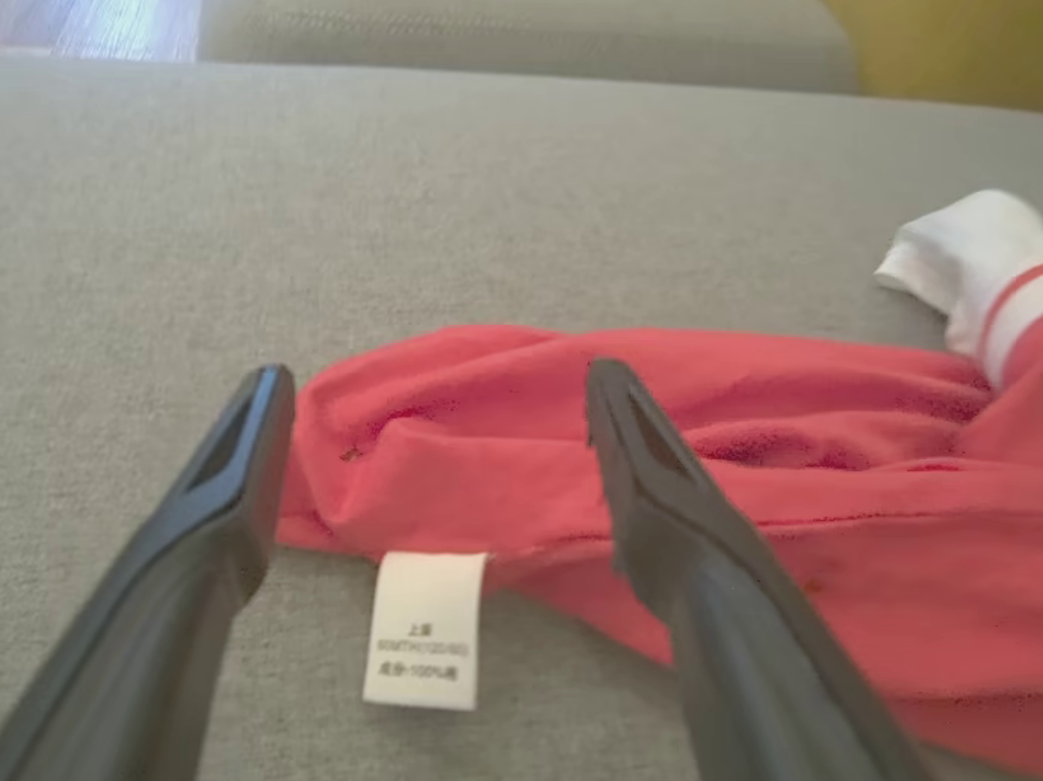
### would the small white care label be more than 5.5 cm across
Nope.

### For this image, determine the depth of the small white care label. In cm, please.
Roughly 15.4 cm from the viewpoint.

